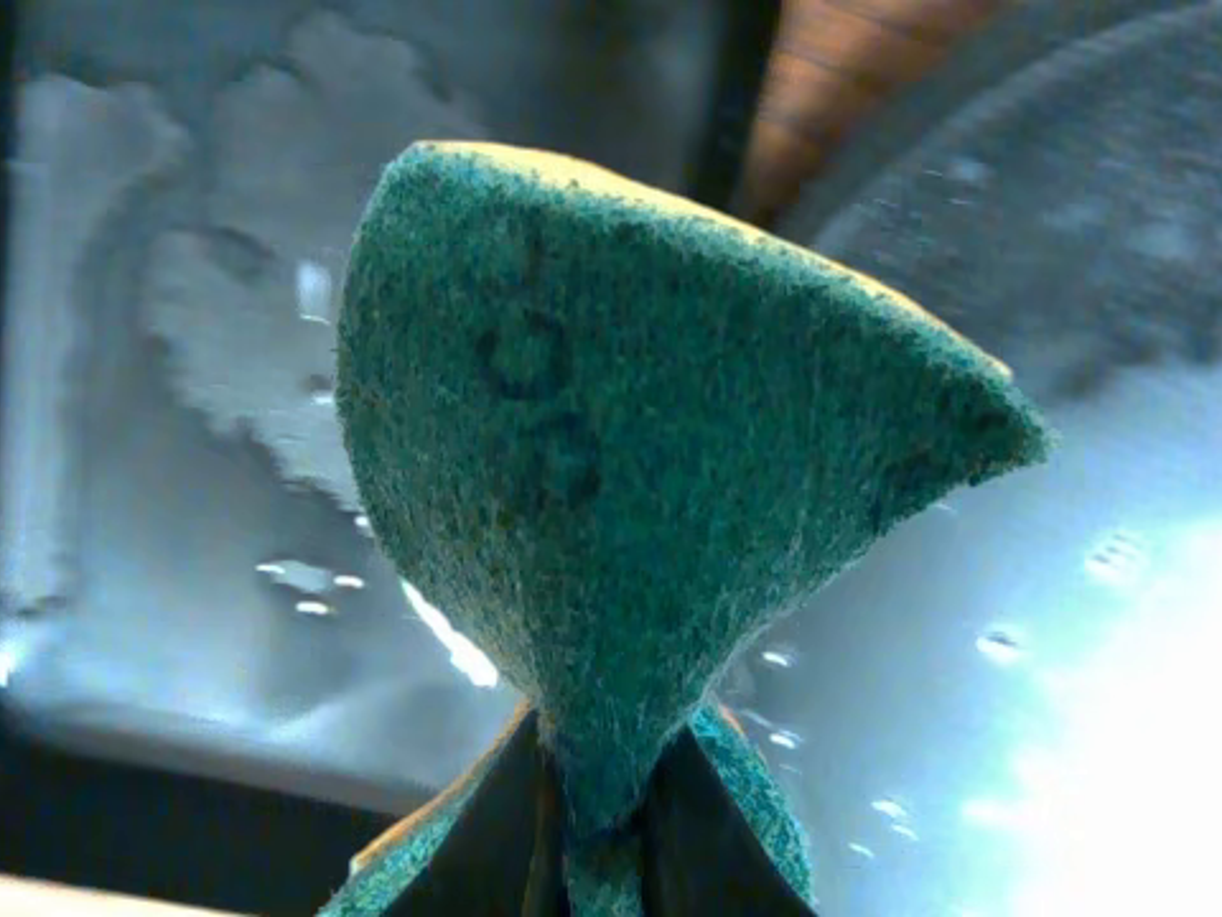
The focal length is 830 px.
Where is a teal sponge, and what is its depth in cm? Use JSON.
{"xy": [655, 408], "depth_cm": 6.9}
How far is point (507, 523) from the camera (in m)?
0.073
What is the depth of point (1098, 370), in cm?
22.7
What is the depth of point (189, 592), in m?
0.237
